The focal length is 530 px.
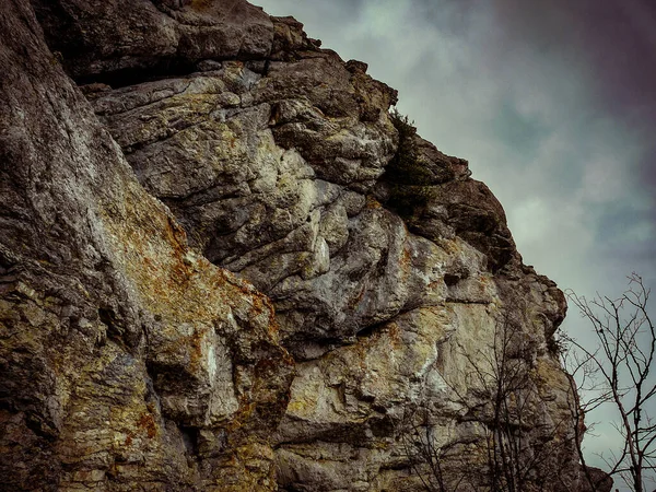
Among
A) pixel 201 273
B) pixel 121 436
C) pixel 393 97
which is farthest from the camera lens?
pixel 393 97

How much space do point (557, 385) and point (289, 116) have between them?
17653 mm

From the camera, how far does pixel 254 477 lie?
1299 cm

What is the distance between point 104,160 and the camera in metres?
11.5

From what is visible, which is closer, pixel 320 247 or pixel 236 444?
pixel 236 444

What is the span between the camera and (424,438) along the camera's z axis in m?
19.4

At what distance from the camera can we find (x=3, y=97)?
30.1 ft

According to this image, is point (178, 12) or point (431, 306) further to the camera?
point (431, 306)

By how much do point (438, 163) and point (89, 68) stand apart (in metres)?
15.5

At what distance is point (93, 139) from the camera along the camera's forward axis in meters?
11.4

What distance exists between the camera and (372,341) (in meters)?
19.4

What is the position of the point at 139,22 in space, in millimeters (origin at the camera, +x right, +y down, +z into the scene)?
(-5813, -6891, 16438)

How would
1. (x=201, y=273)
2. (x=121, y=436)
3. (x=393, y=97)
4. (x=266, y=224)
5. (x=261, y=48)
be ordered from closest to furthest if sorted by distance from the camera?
(x=121, y=436) < (x=201, y=273) < (x=266, y=224) < (x=261, y=48) < (x=393, y=97)

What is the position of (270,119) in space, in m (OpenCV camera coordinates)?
(-1.97, -4.34, 18.33)

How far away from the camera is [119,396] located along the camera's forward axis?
9.67 metres

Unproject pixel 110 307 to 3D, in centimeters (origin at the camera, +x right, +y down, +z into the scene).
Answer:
(-405, 115, 995)

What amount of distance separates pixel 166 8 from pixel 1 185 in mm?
10887

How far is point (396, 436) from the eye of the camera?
61.1 ft

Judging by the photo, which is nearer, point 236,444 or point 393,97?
point 236,444

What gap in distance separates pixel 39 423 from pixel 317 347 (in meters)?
11.3

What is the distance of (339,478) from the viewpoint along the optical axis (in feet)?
56.6

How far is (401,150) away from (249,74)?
7594 millimetres

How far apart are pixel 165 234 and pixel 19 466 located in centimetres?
594
